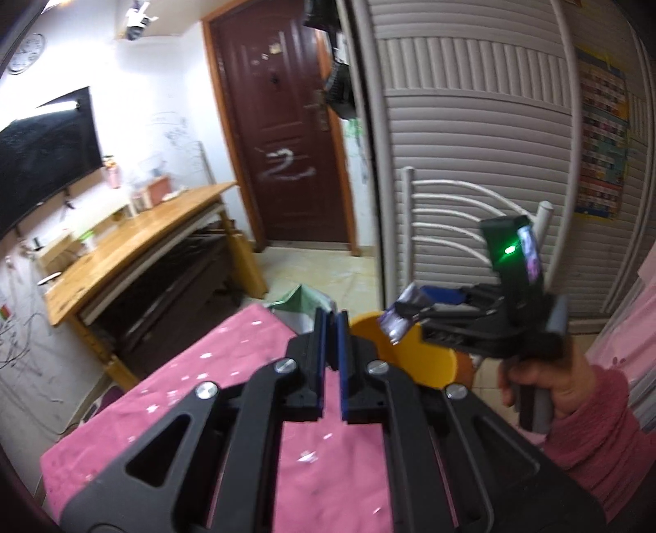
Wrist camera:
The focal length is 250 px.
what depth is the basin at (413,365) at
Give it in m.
0.482 meters

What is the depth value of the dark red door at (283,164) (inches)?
66.1 inches

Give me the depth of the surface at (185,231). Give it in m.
1.012 meters

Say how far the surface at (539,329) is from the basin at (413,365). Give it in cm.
39.7 centimeters

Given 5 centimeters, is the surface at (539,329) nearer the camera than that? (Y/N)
N

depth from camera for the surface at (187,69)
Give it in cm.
132.0 centimeters

